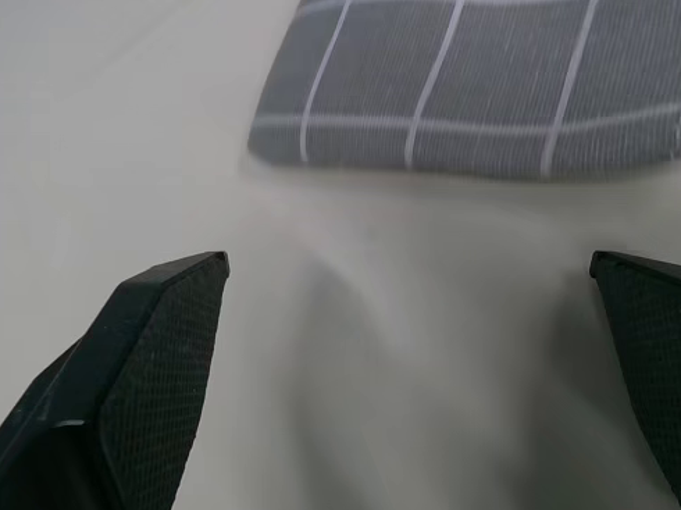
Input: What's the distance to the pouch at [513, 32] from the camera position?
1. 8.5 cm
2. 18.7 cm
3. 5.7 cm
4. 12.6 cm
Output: 4.
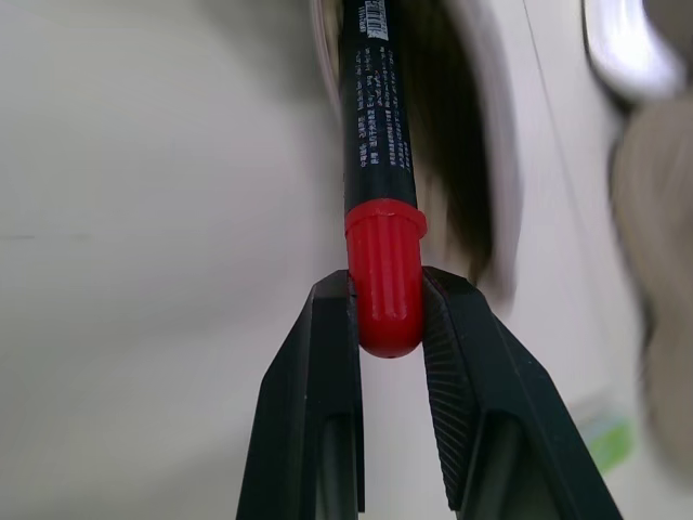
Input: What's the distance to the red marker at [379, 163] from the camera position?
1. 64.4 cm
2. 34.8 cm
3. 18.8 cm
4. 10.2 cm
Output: 4.
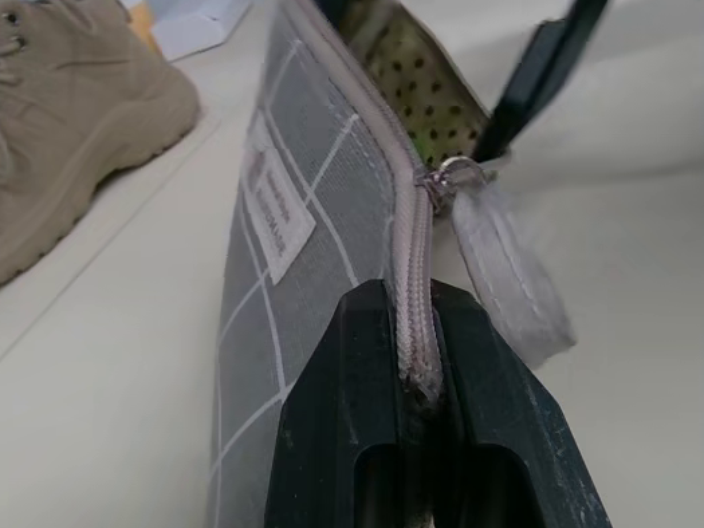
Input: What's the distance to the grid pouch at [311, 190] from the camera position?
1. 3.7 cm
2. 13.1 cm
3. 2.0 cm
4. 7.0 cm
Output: 2.
